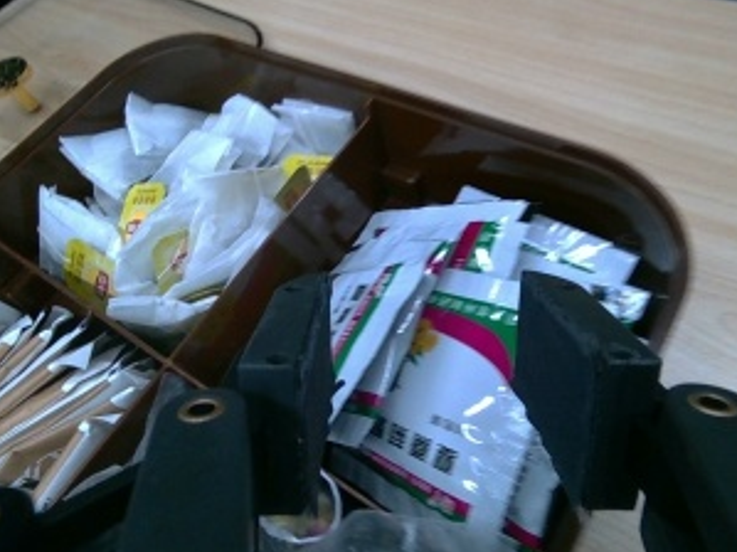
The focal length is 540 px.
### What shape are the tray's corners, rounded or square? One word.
Rounded

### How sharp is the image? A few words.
Slightly blurry and low resolution

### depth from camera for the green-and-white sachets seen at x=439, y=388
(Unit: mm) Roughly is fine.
The green-and-white sachets seen at x=439, y=388 sits about 163 millimetres away.

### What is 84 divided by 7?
84 divided by 7 is 12.

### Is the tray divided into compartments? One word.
Yes

